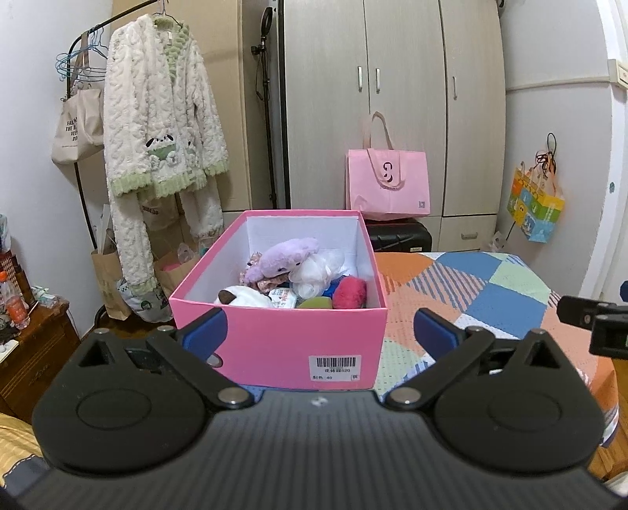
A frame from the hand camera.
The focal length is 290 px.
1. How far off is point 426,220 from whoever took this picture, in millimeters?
1288
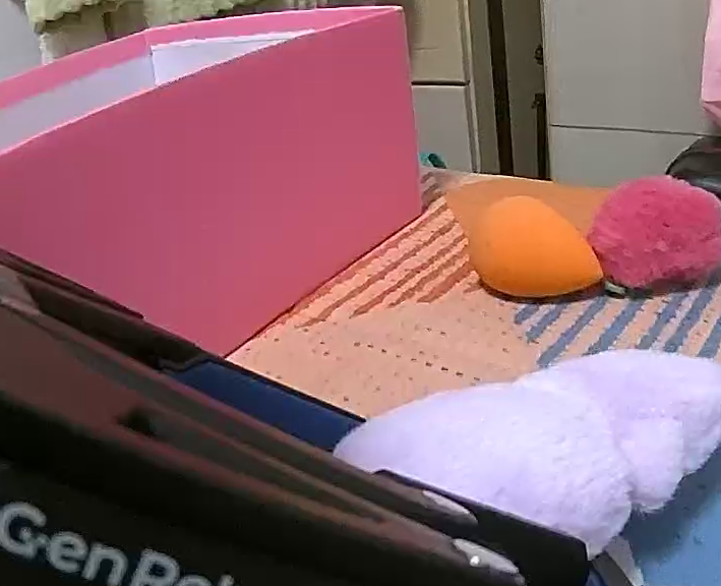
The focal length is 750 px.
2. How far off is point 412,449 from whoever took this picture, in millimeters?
144
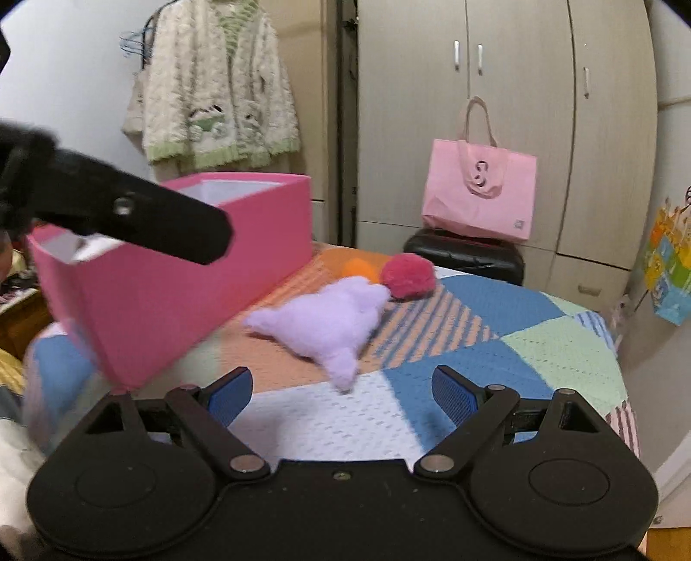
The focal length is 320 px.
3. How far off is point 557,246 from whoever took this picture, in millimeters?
897
